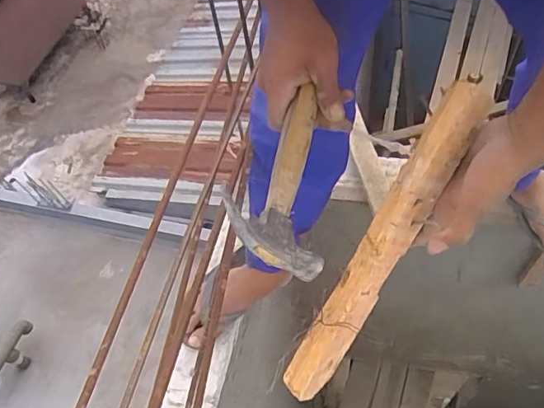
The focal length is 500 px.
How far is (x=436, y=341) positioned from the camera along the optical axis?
1671mm

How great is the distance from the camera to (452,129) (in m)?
0.439

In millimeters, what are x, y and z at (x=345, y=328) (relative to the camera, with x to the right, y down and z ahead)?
(75, 126, 499)

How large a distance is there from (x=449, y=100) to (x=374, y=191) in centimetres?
60.8

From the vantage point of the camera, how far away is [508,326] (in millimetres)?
1533

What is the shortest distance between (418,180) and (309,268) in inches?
5.30

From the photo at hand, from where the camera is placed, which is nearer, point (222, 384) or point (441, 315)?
point (222, 384)

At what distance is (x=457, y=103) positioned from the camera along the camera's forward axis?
43.6 centimetres

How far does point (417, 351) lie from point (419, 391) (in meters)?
0.285

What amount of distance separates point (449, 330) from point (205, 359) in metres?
1.145

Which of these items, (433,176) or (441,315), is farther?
(441,315)

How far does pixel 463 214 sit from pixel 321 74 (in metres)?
0.186

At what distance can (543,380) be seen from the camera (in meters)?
1.854

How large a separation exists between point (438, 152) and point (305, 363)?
253 mm

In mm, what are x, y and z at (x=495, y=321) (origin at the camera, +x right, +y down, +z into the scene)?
(698, 367, 1517)

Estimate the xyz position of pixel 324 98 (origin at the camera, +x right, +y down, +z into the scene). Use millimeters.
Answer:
(52, -103, 481)

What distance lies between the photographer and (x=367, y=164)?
42.16 inches

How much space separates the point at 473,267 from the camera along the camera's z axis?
1252mm

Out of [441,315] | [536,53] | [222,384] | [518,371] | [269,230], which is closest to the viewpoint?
[269,230]

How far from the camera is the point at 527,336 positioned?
1556 millimetres

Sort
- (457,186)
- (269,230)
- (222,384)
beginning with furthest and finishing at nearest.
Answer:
1. (222,384)
2. (457,186)
3. (269,230)

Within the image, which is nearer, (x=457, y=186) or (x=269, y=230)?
(x=269, y=230)

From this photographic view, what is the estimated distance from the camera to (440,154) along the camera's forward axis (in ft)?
1.454
